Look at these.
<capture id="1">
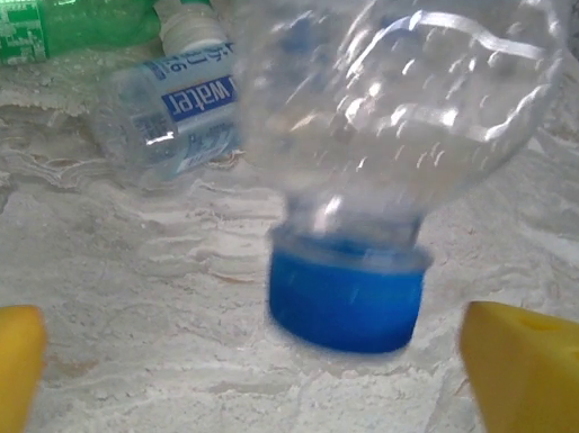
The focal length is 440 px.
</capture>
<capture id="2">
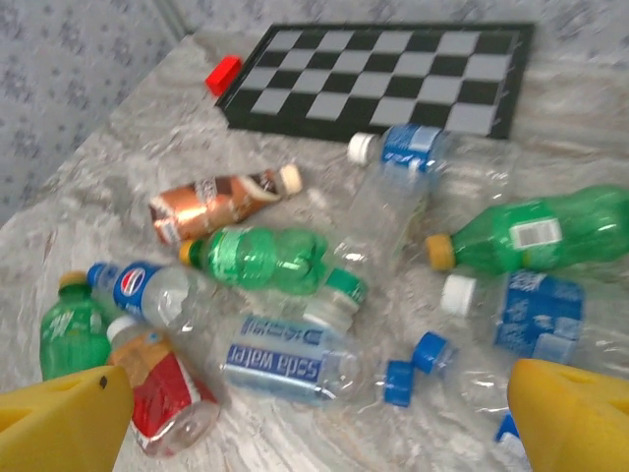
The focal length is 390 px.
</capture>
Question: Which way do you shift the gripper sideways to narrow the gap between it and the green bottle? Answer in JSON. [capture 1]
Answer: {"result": "left"}

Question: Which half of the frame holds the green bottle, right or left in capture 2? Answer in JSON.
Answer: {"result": "left"}

